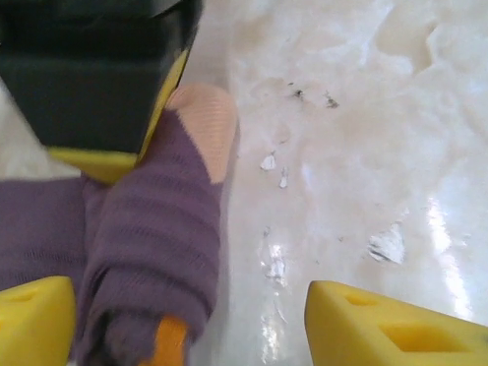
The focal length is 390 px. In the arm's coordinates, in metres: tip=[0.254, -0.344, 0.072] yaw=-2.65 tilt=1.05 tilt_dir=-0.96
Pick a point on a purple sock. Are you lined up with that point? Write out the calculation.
Purple sock: at (159, 243)
Where the gripper would land, going straight down: (202, 313)
Gap right in the picture ≈ -0.011 m
Gap up in the picture ≈ 0.018 m
Picture right, in the arm's axes = (cos(yaw), sin(yaw)) = (cos(-2.65), sin(-2.65)) = (-0.882, -0.472)
Picture up, in the arm's axes = (-sin(yaw), cos(yaw)) = (0.472, -0.882)
Move = gap right · picture right + gap up · picture up = -0.011 · (-0.882, -0.472) + 0.018 · (0.472, -0.882) = (0.018, -0.011) m
Target = tip + move = (0.254, -0.344) + (0.018, -0.011) = (0.272, -0.355) m
Length of the move = √(0.018² + (-0.011)²) = 0.021 m
Lined up (within 0.02 m)? 0.021 ≥ 0.02, so no
